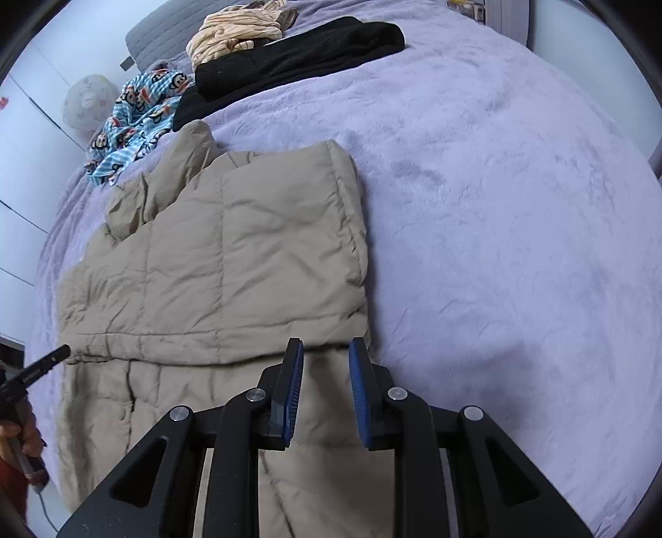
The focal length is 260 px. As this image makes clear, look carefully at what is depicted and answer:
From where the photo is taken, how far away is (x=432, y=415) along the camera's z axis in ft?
0.21

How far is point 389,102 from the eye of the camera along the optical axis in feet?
0.84

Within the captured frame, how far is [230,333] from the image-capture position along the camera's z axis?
15.4 cm

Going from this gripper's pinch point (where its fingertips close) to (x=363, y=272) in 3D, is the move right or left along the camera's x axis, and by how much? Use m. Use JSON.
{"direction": "right", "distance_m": 0.024}

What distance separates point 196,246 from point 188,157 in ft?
0.45

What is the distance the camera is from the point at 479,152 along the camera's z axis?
0.631ft

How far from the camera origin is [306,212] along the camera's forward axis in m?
0.18

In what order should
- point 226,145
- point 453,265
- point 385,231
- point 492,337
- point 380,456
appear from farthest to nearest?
point 226,145, point 385,231, point 453,265, point 492,337, point 380,456

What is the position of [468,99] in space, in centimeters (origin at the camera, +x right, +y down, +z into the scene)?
(19.0, -23.8, 22.6)

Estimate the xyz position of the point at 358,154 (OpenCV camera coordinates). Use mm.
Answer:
(36, -130, 235)

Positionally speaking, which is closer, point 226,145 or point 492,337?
point 492,337

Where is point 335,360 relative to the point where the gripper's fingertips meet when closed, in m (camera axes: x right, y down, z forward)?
(0.006, 0.009, 0.014)

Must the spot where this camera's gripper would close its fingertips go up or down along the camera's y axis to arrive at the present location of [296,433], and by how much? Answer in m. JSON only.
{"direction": "down", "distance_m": 0.058}

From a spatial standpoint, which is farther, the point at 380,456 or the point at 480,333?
the point at 480,333

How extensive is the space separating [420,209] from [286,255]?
113mm

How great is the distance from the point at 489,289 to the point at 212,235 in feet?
0.70

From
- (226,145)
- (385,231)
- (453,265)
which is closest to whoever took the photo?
(453,265)

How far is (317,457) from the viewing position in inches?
5.09

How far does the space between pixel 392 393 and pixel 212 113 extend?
511 mm

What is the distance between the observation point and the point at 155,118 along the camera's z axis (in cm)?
42.4

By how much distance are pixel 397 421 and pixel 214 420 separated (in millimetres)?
58

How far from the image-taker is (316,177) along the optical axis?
0.617 feet

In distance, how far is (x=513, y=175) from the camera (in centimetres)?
17.5

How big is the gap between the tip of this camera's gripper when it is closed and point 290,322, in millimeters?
28

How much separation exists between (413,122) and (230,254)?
23.6 cm

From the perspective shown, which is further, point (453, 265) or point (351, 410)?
point (453, 265)

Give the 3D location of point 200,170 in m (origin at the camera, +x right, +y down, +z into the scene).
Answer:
(-0.143, -0.130, 0.251)
